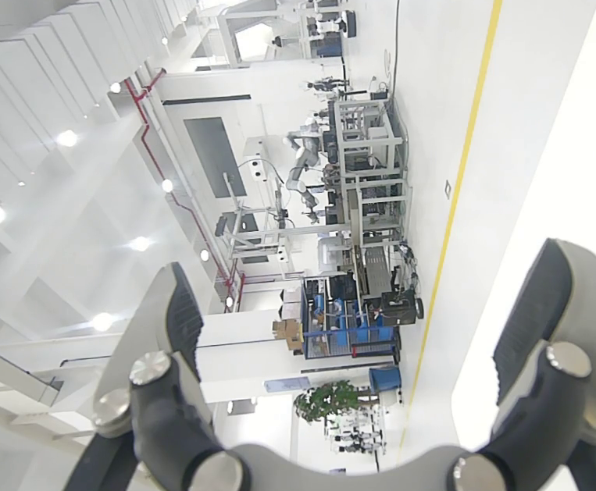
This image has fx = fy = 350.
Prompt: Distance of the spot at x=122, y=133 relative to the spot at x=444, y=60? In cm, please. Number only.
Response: 498.8

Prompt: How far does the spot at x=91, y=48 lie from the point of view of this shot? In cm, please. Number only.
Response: 444.5

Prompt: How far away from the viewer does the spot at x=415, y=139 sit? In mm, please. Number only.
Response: 3465

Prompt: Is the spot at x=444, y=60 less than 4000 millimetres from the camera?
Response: Yes

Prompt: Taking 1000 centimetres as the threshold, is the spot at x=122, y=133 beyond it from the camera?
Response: No

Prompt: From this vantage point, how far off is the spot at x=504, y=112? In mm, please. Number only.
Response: 1684

